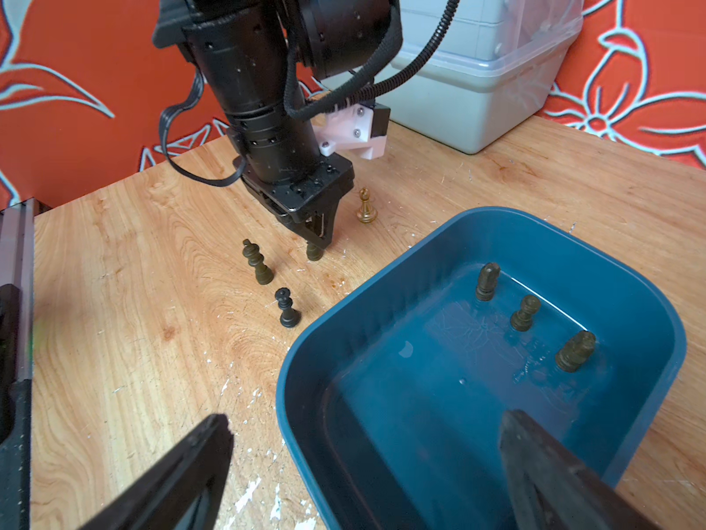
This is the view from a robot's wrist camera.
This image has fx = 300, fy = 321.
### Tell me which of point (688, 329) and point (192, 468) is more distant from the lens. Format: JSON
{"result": "point (688, 329)"}

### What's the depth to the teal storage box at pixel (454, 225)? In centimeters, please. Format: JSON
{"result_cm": 26.4}

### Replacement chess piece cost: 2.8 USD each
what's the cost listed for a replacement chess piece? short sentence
A replacement chess piece is listed at 2.8 USD.

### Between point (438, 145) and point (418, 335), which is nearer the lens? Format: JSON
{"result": "point (418, 335)"}

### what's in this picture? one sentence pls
A black robot arm is reaching down to small chess pieces on a wooden table, next to a blue bin that has a few more pieces in it.

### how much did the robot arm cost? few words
Can't tell from the photo.

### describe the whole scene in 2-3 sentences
A black robot arm with cables is over a wood-grain tabletop, with its gripper down at some small chess pieces. A blue bin in front holds three dark brassy pieces, and dark gripper fingers show at the bottom edge. Behind are a pale plastic storage container and a red-orange backdrop with white floral line patterns.

